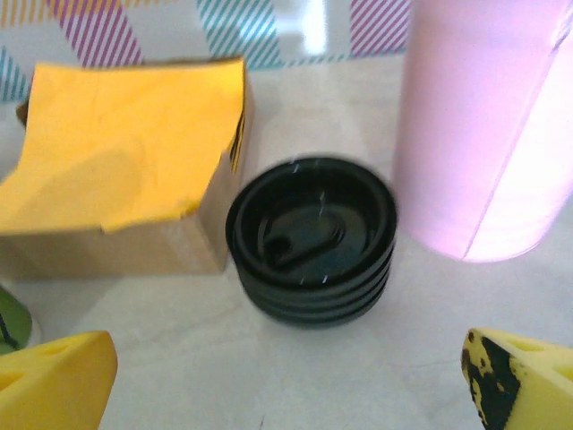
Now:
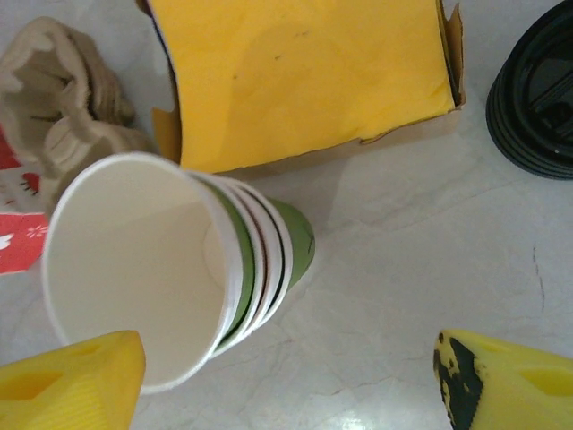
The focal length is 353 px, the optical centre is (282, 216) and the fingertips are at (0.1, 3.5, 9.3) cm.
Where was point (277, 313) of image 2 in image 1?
out of view
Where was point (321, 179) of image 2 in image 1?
[84, 294]
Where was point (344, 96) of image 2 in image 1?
[116, 201]
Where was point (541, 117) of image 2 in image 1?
[266, 253]
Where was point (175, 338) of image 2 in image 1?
out of view
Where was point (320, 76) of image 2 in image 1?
[110, 186]
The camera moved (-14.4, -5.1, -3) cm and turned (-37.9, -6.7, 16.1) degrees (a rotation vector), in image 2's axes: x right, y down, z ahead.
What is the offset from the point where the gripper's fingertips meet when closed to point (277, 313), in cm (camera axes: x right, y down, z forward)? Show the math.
Match in image 1: out of view, so can't triangulate
Depth ≈ 29.8 cm
Right of the camera = (x - centre x) * depth / focal length = (277 - 282) * 29.8 / 353 = -0.4 cm
Down from the camera = (y - centre y) * depth / focal length = (313 - 216) * 29.8 / 353 = 8.2 cm
Offset = (right, down, depth) - fingertips = (-0.4, 8.2, 29.8) - (0.1, 3.5, 9.3) = (-0.5, 4.7, 20.5) cm
Between the fingers? no
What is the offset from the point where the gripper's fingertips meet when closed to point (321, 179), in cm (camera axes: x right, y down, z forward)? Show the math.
Match in image 1: (84, 294)
Lens distortion: small
Without the rotation = (84, 294) rotated by (37.9, 6.7, -16.1) degrees = (126, 102)
Parallax in x = 126 - 321 = -195 px
Pixels from centre = 126 - 282 = -156 px
Depth = (focal length * move right - pixels from centre * move ahead) / parallax = (353 * (-14.4) - (-156) * (-3)) / (-195) = (-5083.2 - 468) / (-195) = -5551.2 / (-195) = 28.5 cm
Right of the camera = (x - centre x) * depth / focal length = (321 - 282) * 28.5 / 353 = 3.1 cm
Down from the camera = (y - centre y) * depth / focal length = (179 - 216) * 28.5 / 353 = -3.0 cm
Offset = (right, down, depth) - fingertips = (3.1, -3.0, 28.5) - (0.1, 3.5, 9.3) = (3.0, -6.5, 19.2) cm
Between the fingers? no
